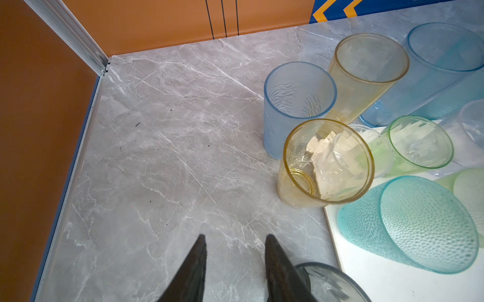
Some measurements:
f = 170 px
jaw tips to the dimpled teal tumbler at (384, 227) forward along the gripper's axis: 46mm
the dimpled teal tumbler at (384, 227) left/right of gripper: right
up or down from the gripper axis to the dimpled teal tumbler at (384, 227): down
